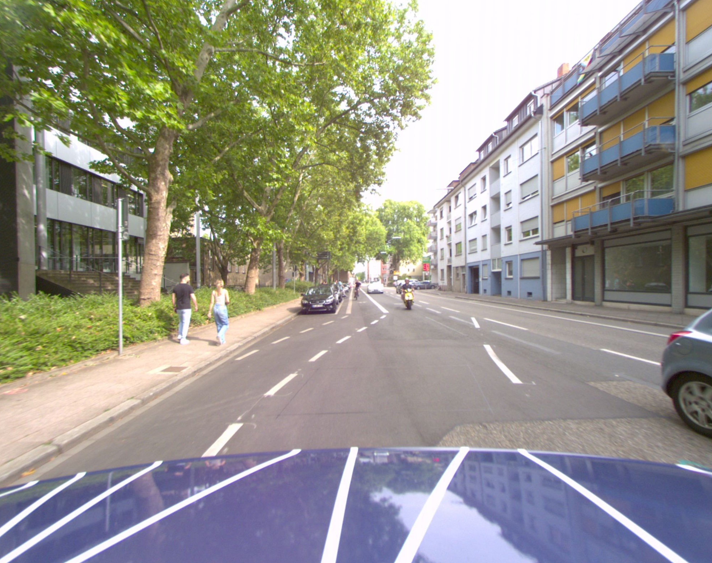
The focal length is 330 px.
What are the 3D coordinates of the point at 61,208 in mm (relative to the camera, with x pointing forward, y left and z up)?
(19918, 17924, 4430)

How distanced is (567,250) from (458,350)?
50.3 ft

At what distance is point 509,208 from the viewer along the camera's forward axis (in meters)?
25.8

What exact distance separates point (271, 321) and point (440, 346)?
322 inches

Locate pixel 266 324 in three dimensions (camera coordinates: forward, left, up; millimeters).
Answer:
(12802, 3525, -1703)

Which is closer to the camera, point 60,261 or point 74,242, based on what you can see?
point 60,261

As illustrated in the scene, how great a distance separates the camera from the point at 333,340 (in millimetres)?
9440

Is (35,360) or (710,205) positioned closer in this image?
(35,360)

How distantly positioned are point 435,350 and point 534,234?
62.1 feet

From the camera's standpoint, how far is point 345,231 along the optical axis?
4239cm

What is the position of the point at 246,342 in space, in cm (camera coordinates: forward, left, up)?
(921, 310, -173)

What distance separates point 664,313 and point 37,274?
20224mm

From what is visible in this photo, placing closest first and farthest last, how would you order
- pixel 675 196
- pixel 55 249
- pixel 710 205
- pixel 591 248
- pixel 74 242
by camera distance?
pixel 710 205
pixel 675 196
pixel 591 248
pixel 55 249
pixel 74 242

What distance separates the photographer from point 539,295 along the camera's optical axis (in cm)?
2185

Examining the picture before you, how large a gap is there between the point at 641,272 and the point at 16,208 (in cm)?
2771

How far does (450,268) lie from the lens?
143 feet

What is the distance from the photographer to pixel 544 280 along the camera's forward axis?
21.2m

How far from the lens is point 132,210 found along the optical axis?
3068 centimetres

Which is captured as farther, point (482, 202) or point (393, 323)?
point (482, 202)

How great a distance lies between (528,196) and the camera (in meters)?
23.9

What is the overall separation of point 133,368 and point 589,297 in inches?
793

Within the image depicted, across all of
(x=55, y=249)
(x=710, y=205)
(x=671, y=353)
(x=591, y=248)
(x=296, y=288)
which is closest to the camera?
(x=671, y=353)

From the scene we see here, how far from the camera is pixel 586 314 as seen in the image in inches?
576
